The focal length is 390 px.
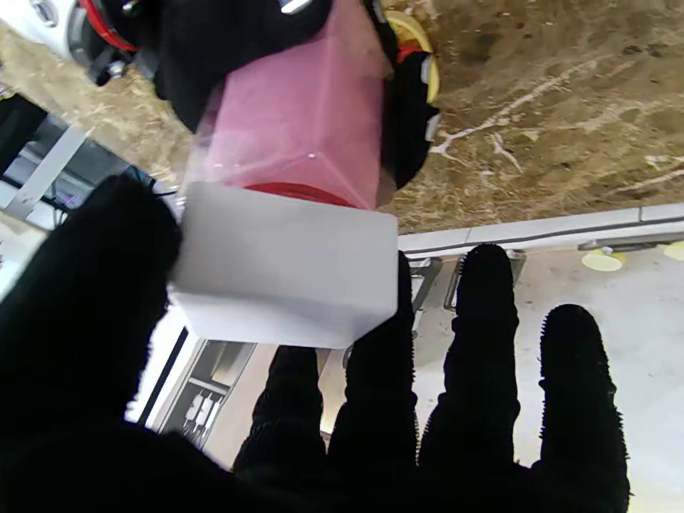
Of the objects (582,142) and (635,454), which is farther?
(582,142)

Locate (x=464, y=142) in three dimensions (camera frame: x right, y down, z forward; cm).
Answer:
(14.1, -13.0, 44.3)

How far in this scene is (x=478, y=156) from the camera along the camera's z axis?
0.458 meters

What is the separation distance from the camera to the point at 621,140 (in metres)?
0.381

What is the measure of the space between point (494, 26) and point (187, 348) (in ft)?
3.492

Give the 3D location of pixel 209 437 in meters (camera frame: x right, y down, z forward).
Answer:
(-0.273, 0.371, 0.798)

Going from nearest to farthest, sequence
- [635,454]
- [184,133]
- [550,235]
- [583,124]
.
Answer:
[635,454]
[583,124]
[550,235]
[184,133]

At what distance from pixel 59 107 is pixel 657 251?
2.960 feet

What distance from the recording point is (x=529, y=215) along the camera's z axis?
52.6cm

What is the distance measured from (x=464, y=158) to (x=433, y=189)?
0.256 feet

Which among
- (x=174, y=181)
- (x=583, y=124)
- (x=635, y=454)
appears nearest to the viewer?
(x=635, y=454)

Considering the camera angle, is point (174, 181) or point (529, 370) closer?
point (529, 370)

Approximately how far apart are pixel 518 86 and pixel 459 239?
29.2 centimetres

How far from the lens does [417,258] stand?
2.255 ft

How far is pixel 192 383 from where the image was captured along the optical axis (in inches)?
38.31

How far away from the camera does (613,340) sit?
387mm

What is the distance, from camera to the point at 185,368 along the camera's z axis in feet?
3.409

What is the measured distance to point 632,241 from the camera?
0.442 metres

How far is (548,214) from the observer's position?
51.4 centimetres

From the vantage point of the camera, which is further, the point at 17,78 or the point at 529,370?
the point at 17,78

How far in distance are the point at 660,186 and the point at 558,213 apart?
11.3cm

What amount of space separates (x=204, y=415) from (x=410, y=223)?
62.2cm

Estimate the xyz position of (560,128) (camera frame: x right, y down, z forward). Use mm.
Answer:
(220, -129, 388)
